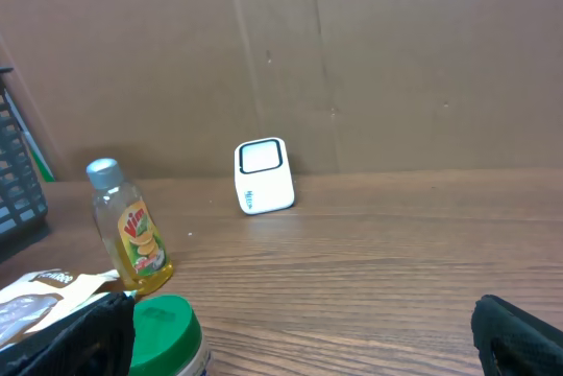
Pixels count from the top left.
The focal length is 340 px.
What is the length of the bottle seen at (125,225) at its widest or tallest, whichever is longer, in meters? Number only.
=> 0.165
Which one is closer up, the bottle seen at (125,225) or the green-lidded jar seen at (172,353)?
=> green-lidded jar
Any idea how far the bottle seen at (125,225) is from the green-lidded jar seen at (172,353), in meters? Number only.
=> 0.200
